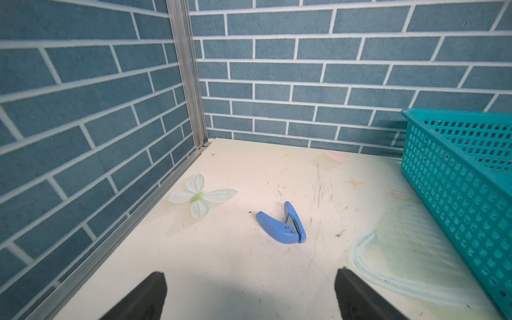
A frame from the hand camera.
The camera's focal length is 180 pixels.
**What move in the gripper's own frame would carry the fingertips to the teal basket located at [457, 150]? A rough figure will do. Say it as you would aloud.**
right by twenty-five centimetres, up by one centimetre and forward by fourteen centimetres

